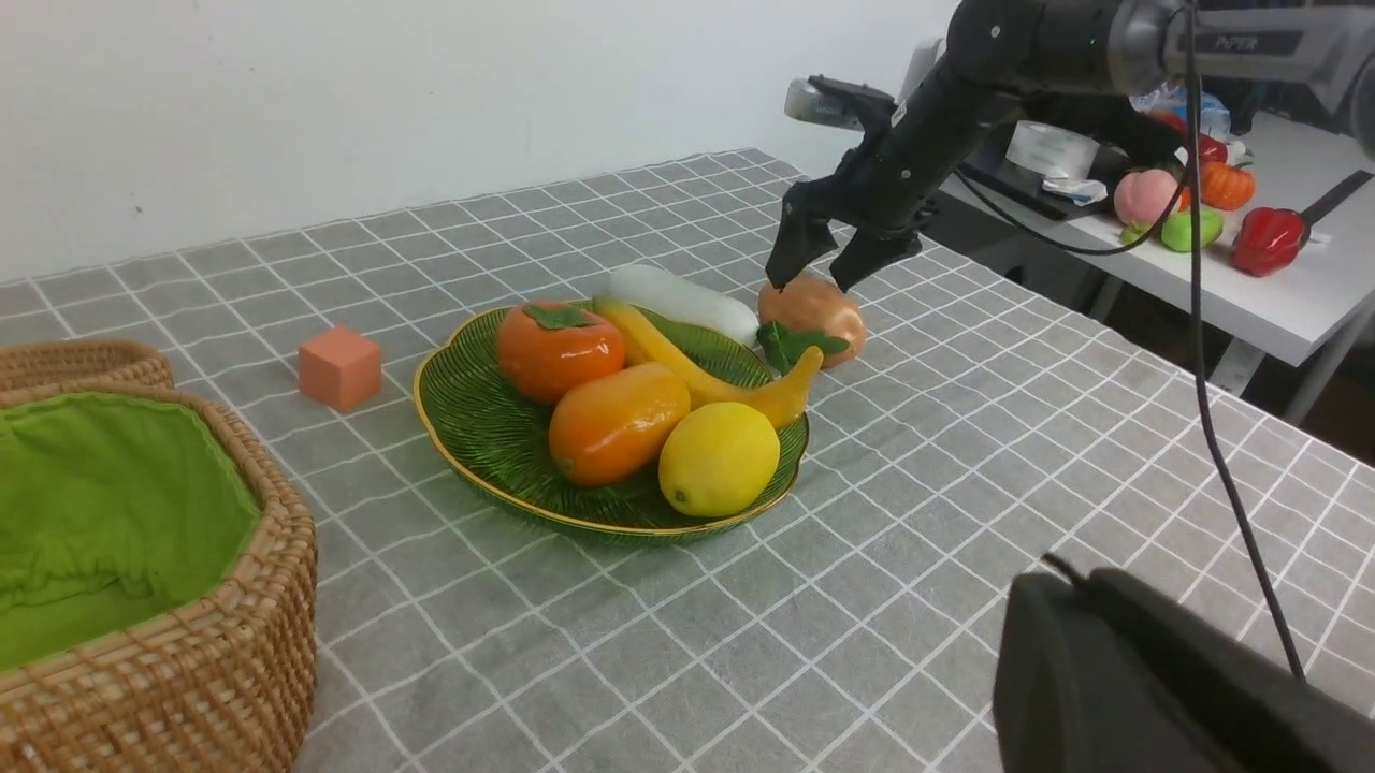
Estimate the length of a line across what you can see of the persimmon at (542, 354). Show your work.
True size ~ 8.7 cm
Edges: (496, 354), (624, 354)
Size in the image = 624 - 496 = 128 px
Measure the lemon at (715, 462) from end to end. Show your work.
True size ~ 8.1 cm
Edges: (672, 506), (764, 415)
Size in the image = sqrt((764 - 672)**2 + (506 - 415)**2) = 129 px
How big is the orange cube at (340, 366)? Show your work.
True size ~ 5.7 cm
Edges: (340, 326), (340, 410)
Size in the image = 410 - 326 = 84 px
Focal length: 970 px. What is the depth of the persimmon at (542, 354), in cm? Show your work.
Depth = focal length * true size / size in the image = 970 * 8.7 / 128 = 65.9 cm
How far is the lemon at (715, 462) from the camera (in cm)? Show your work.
Depth = focal length * true size / size in the image = 970 * 8.1 / 129 = 60.9 cm
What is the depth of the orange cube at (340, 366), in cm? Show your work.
Depth = focal length * true size / size in the image = 970 * 5.7 / 84 = 65.8 cm
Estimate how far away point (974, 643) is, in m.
0.59
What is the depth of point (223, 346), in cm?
68.3
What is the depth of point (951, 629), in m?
0.59
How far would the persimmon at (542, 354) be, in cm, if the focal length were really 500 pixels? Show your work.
Depth = focal length * true size / size in the image = 500 * 8.7 / 128 = 34.0 cm
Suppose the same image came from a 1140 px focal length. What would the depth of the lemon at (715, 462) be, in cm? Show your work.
Depth = focal length * true size / size in the image = 1140 * 8.1 / 129 = 71.6 cm
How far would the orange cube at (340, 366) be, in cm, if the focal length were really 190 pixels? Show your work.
Depth = focal length * true size / size in the image = 190 * 5.7 / 84 = 12.9 cm
